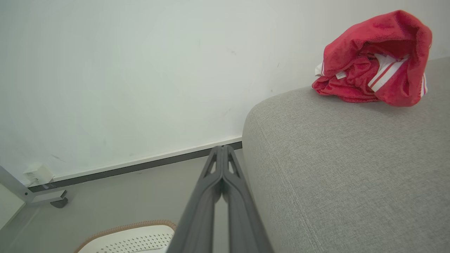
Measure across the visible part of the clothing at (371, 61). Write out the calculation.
True size ≈ 13.4 cm
Edge pixels: (367, 101), (377, 16)
Size in the image = sqrt((377 - 367)^2 + (101 - 16)^2) = 86 px
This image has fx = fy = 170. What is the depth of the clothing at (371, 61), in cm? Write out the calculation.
Distance from the camera = focal length * true size / size in the image = 170 * 13.4 / 86 = 26.5 cm
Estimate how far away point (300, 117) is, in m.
0.330
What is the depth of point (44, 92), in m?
0.618
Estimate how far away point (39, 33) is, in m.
0.512
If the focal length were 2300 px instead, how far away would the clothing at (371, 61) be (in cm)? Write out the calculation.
Distance from the camera = focal length * true size / size in the image = 2300 * 13.4 / 86 = 358.4 cm
